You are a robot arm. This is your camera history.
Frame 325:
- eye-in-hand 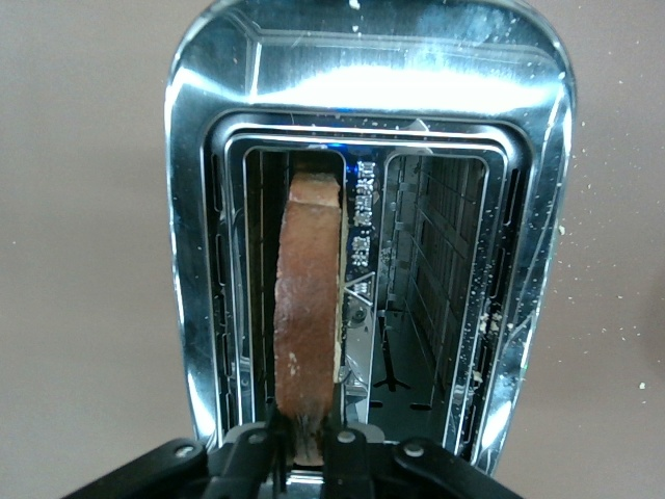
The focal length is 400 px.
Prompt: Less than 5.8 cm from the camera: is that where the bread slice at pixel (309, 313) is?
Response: nope

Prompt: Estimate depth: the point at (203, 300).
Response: about 16.5 cm

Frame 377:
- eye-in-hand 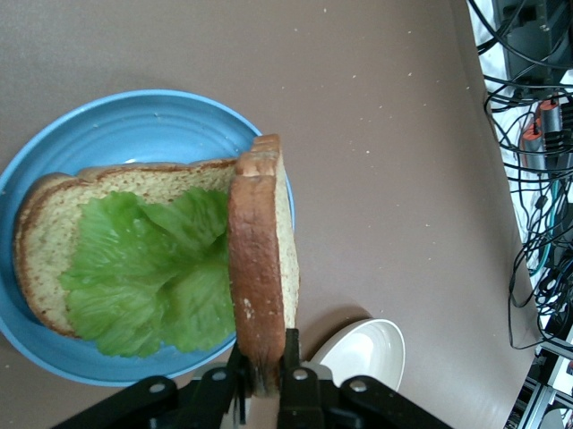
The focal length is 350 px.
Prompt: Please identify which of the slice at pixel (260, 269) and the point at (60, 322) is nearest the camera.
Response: the slice at pixel (260, 269)

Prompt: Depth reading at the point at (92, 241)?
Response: about 20.0 cm

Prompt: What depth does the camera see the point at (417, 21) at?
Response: about 37.3 cm

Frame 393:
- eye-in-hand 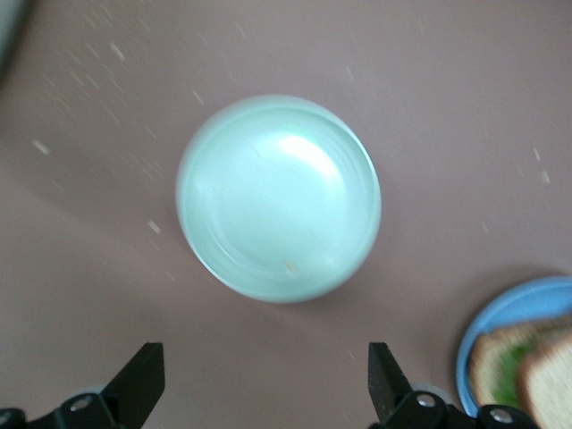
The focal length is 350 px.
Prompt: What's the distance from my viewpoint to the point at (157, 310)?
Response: about 39.5 cm

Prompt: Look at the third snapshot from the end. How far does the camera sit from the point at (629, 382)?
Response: about 38.6 cm

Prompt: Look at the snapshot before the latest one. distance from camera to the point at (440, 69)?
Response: about 41.9 cm

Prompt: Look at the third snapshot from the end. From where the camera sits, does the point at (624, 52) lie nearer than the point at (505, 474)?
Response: yep

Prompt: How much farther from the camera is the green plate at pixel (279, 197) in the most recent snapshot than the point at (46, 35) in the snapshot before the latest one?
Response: 17.7 cm

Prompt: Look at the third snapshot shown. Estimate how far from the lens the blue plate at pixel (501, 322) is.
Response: about 36.1 cm

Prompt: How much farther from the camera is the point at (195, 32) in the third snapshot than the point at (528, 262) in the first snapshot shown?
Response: 19.6 cm

